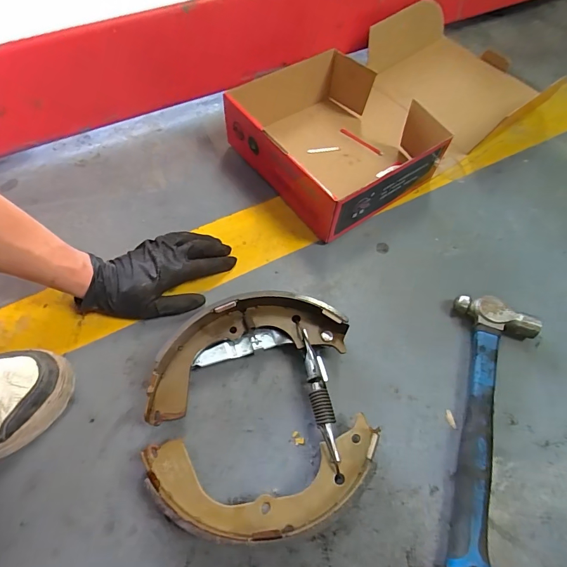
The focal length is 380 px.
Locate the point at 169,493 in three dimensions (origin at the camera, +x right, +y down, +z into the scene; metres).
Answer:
(-0.110, 0.202, 0.362)

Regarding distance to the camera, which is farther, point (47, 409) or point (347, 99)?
point (347, 99)

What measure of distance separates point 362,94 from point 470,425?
544 mm

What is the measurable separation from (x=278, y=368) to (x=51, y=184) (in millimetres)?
464

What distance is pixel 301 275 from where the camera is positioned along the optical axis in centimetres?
52.2

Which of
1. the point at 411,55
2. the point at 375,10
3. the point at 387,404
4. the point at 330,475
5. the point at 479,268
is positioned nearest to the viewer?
the point at 330,475

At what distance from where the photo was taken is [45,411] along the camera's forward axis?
40.4cm

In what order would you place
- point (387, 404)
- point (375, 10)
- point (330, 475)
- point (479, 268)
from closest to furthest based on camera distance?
point (330, 475)
point (387, 404)
point (479, 268)
point (375, 10)

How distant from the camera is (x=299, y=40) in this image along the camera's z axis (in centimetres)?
61.3

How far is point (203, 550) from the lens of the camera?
0.369 metres

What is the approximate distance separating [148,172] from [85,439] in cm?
40.8

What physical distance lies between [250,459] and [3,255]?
32.8 centimetres

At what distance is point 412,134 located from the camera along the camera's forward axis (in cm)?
59.4

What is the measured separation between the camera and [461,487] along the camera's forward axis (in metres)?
0.381

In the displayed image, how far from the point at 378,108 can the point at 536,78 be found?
347mm

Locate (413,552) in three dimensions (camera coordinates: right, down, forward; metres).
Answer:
(0.128, 0.265, 0.370)

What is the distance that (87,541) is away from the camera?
36.6cm

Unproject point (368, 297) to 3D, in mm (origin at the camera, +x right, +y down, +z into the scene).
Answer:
(116, 19, 509)

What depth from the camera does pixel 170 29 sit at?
1.733 ft

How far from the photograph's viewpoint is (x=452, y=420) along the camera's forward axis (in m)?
0.431

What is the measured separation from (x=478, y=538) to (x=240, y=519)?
226 mm

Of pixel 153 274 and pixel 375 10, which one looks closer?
pixel 153 274

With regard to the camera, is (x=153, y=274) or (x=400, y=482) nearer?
(x=400, y=482)
